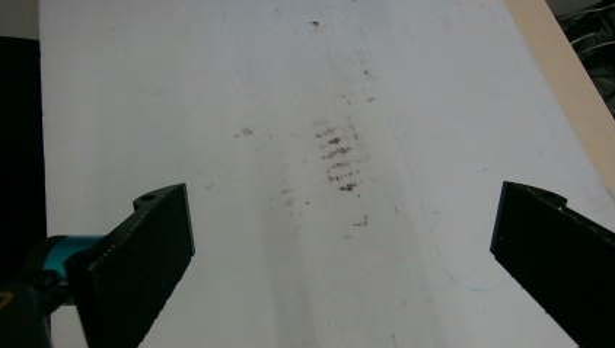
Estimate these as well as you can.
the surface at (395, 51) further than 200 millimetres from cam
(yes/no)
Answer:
yes
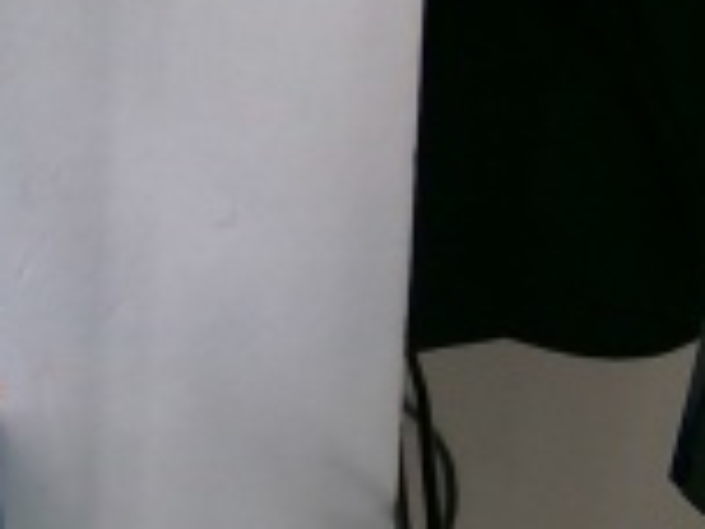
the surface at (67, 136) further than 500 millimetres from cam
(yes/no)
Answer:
no
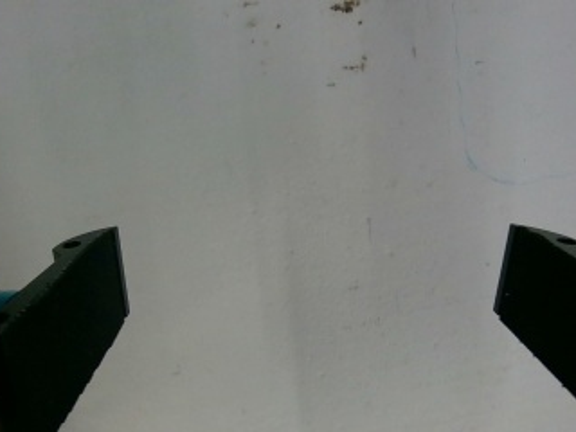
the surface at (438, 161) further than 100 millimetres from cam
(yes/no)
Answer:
yes
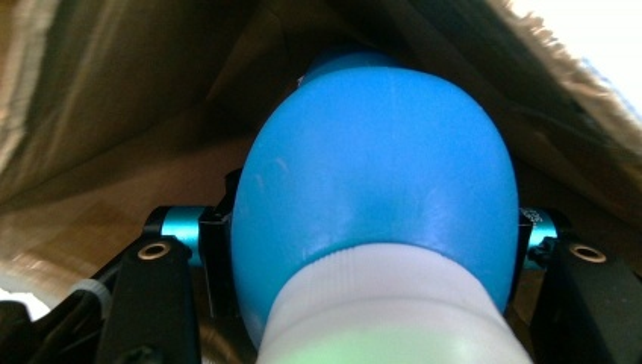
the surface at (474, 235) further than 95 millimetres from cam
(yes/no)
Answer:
no
